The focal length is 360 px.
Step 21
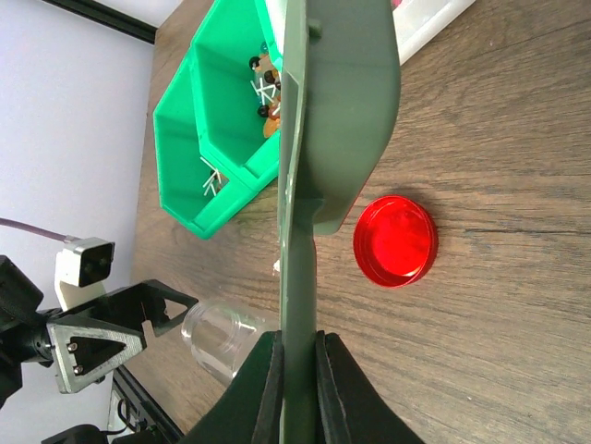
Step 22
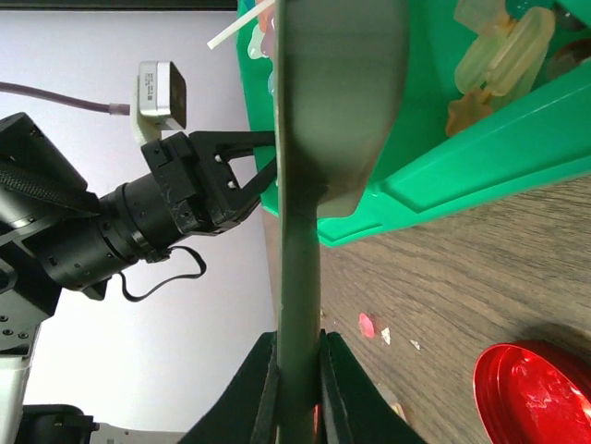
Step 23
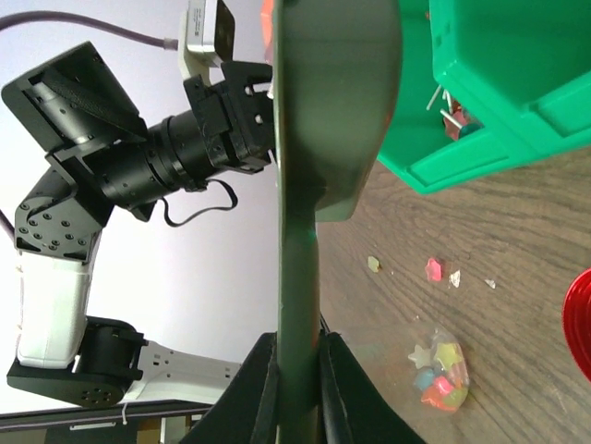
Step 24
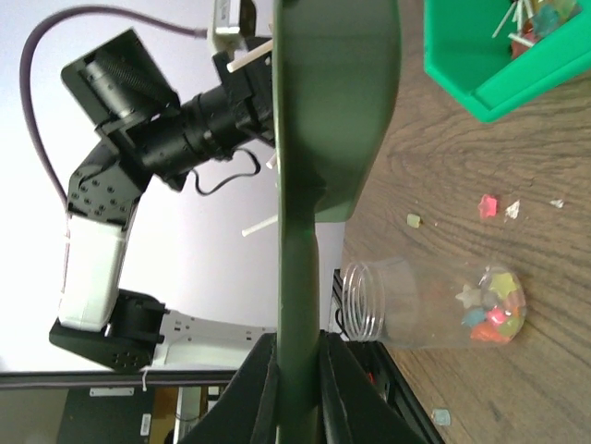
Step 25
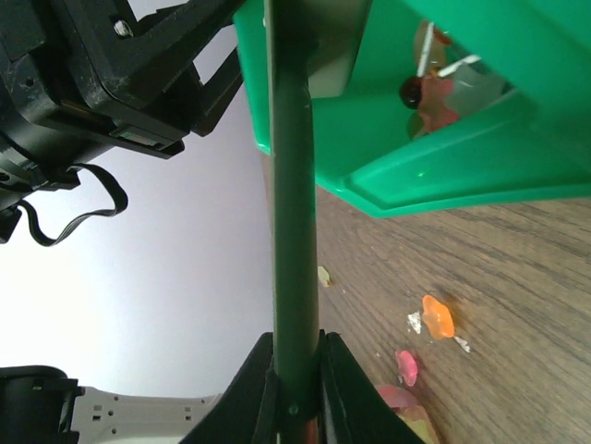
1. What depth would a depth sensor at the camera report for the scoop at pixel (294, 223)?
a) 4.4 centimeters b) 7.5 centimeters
b
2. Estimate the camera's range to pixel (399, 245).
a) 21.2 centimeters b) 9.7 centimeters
a
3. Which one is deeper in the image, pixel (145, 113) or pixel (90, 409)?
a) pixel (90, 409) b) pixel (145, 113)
a
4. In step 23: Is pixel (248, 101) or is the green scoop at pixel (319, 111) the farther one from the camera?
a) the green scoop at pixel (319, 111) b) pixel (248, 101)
b
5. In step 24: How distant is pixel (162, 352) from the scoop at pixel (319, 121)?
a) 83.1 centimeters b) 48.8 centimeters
b
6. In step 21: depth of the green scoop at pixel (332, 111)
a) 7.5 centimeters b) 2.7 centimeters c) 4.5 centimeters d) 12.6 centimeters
a
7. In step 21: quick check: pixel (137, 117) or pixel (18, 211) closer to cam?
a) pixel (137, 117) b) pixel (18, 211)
b
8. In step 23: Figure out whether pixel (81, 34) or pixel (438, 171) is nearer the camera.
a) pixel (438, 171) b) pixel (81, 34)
a
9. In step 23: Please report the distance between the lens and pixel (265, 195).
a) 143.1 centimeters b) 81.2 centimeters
b
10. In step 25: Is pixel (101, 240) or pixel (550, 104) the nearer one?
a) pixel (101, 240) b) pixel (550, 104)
b
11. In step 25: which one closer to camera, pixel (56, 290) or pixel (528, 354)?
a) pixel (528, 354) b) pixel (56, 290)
a
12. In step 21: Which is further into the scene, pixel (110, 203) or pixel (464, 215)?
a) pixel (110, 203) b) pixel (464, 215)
a
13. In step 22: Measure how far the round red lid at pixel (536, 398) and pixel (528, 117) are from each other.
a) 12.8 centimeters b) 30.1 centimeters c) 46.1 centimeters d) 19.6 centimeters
a
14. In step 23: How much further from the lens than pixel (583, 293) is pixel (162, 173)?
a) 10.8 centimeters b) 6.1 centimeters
a
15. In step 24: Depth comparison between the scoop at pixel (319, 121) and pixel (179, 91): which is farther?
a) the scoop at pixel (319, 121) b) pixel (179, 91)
b
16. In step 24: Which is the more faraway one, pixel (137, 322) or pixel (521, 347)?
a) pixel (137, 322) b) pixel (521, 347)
a
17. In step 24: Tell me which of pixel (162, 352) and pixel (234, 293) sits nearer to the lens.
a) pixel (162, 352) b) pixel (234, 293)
a
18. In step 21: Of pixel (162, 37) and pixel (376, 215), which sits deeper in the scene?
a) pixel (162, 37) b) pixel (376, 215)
a
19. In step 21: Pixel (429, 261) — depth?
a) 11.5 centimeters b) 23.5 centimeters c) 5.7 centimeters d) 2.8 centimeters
b
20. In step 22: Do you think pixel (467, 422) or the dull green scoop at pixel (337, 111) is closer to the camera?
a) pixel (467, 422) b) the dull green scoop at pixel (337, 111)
b
